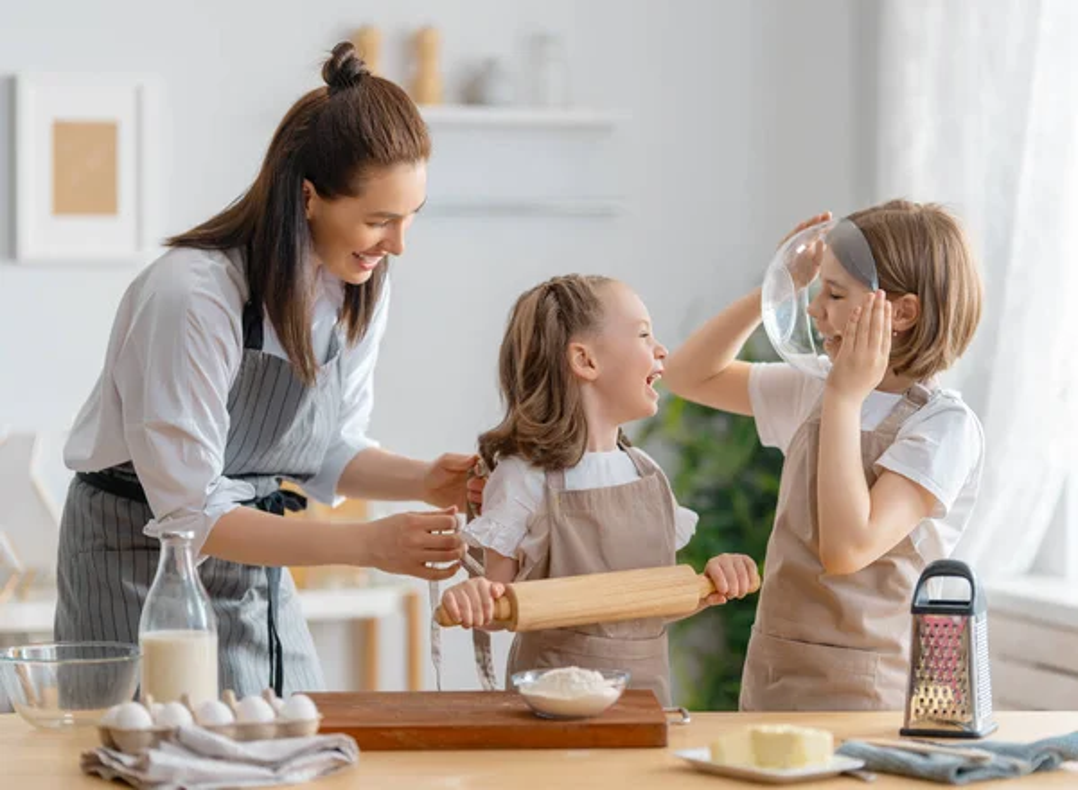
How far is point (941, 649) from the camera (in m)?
3.55
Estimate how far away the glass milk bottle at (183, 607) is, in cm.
342.3
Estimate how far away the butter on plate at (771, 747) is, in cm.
334.7
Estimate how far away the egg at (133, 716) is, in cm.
331.3
